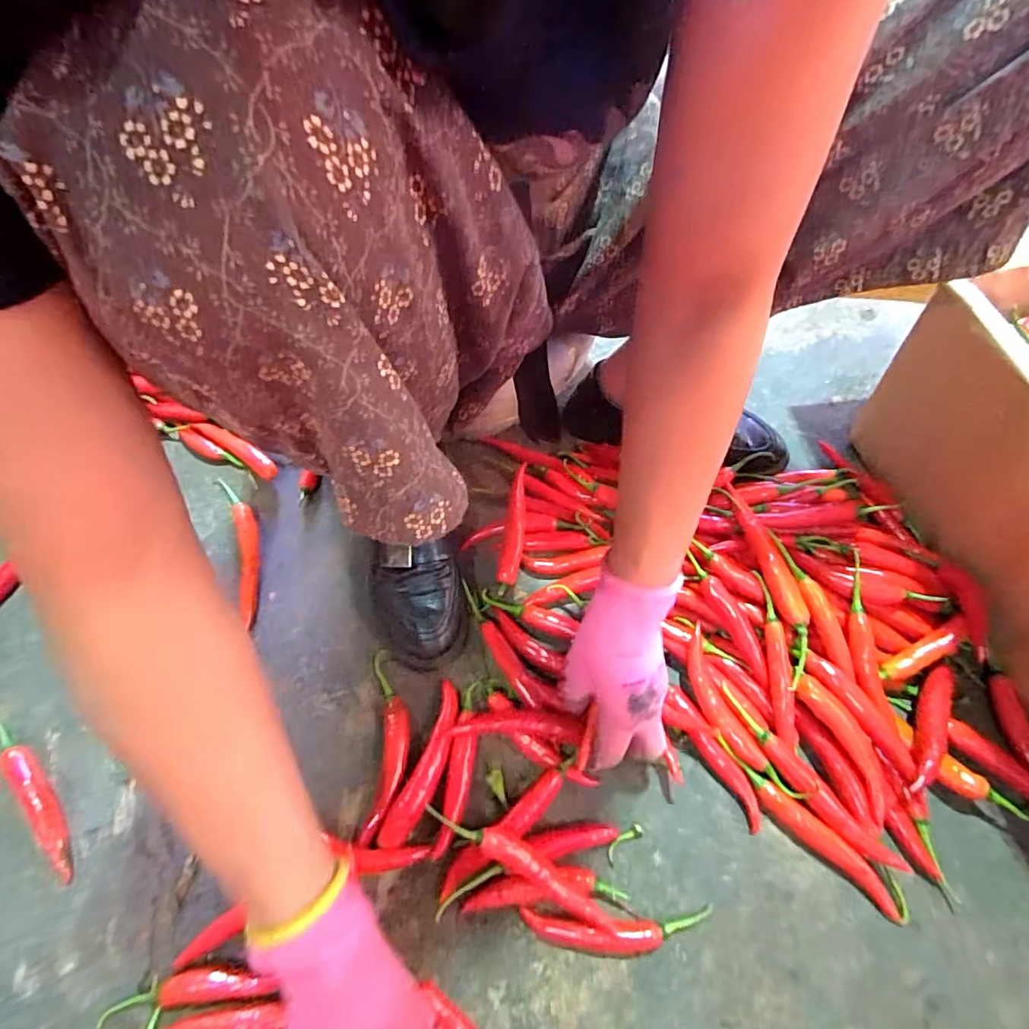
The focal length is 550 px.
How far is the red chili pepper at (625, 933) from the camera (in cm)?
39.9
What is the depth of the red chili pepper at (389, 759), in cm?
47.1
